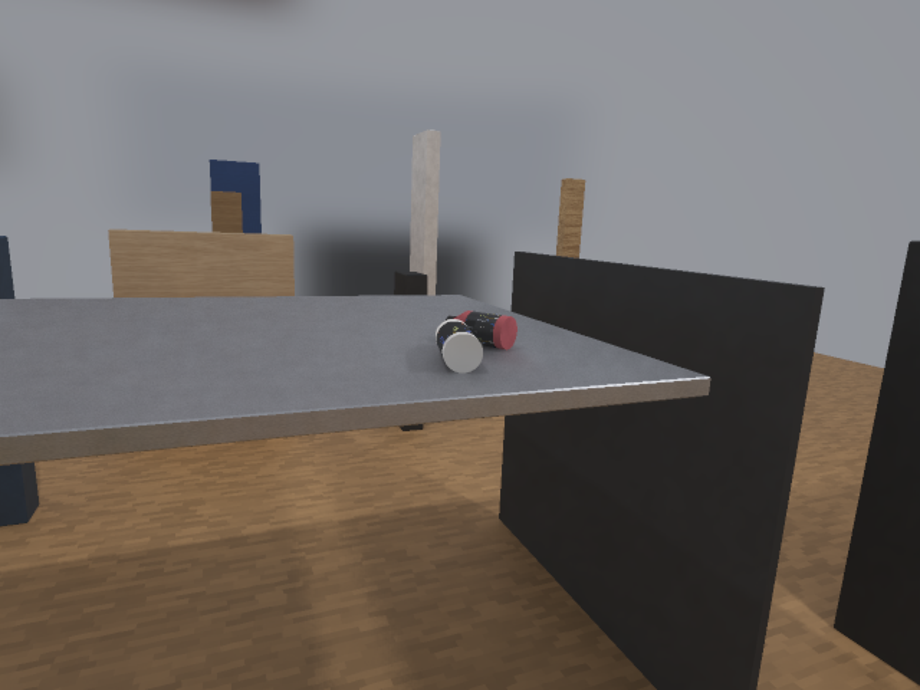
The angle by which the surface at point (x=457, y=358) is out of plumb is 0 deg.
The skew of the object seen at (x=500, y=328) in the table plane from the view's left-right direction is 35 deg.
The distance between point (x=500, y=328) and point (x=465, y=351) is 16.2 cm.
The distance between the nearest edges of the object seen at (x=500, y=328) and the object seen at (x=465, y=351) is 1.3 cm.
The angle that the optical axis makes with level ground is 12 deg.
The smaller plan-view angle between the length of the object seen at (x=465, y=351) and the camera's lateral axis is 82 deg.
